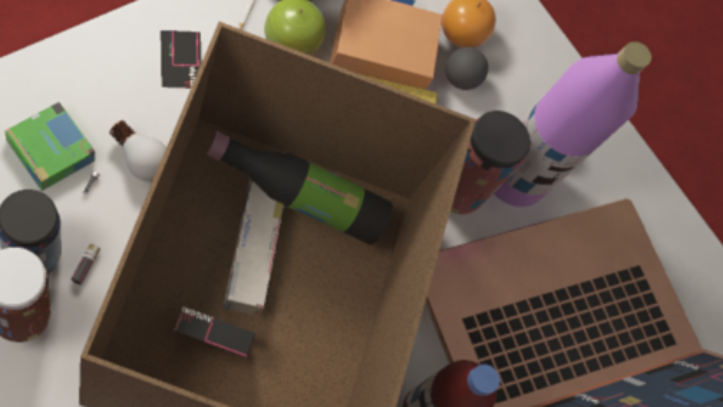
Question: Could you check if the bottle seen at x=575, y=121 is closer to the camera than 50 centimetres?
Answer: Nope

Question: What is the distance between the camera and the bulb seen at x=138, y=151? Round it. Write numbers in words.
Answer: One hundred nineteen centimetres

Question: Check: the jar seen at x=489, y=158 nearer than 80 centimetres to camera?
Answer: Nope

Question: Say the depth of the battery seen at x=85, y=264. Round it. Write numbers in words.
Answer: One hundred sixteen centimetres

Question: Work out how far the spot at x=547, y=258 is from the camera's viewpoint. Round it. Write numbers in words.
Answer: One hundred thirty-three centimetres

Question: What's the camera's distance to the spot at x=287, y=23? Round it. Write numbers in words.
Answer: One hundred thirty centimetres

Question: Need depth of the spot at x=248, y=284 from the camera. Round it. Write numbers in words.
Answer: One hundred eighteen centimetres

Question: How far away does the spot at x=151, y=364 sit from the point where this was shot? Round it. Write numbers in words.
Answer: One hundred fourteen centimetres

